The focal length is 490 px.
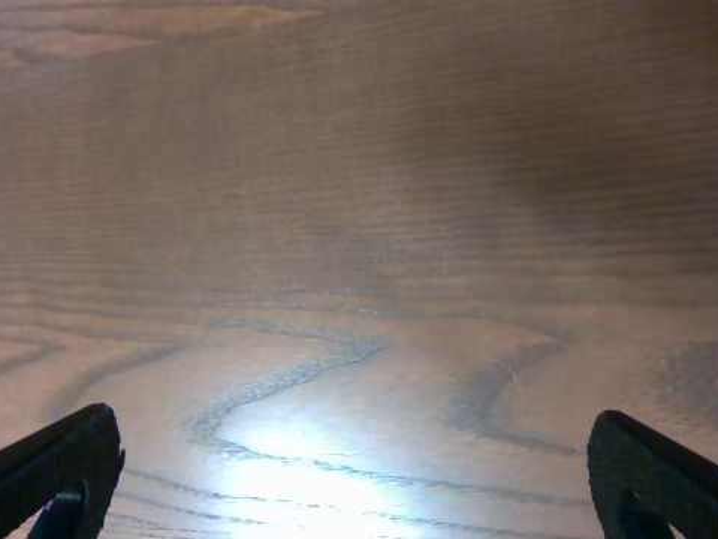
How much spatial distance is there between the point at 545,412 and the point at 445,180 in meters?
0.118

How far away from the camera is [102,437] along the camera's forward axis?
91mm

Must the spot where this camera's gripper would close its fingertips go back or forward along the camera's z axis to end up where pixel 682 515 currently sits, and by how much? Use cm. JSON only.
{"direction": "back", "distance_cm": 2.7}

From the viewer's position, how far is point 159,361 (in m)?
0.264

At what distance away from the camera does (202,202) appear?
10.49 inches

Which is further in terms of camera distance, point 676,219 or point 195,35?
point 195,35

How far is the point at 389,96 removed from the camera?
248 millimetres

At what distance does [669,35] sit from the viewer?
22.2 centimetres

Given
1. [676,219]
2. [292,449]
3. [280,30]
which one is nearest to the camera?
[676,219]

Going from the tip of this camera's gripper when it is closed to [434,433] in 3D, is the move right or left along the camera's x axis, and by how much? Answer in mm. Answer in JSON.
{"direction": "right", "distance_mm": 38}

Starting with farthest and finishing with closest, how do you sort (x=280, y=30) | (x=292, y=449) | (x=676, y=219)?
(x=280, y=30) > (x=292, y=449) > (x=676, y=219)

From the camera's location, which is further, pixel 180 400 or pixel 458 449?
pixel 180 400

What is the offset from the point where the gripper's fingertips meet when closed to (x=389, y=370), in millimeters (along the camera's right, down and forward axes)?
(17, 15, 142)

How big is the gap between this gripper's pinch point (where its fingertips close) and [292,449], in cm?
16.3

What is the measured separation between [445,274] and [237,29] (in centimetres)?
18.0

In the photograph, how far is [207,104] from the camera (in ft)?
0.888

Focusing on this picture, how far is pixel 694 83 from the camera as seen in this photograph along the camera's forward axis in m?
0.219

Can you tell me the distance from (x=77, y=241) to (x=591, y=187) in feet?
0.921

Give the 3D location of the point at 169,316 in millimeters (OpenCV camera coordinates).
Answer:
(-104, 26, 265)

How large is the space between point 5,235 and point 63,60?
0.115 m

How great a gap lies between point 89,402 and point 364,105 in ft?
0.738

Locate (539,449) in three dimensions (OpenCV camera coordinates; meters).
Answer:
(0.081, 0.081, 0.220)

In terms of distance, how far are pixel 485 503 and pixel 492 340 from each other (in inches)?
2.93

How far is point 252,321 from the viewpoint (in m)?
0.254

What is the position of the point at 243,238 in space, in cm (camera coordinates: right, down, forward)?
(-6.2, -1.7, 25.9)

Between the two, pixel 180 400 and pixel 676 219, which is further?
pixel 180 400

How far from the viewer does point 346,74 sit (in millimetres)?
254
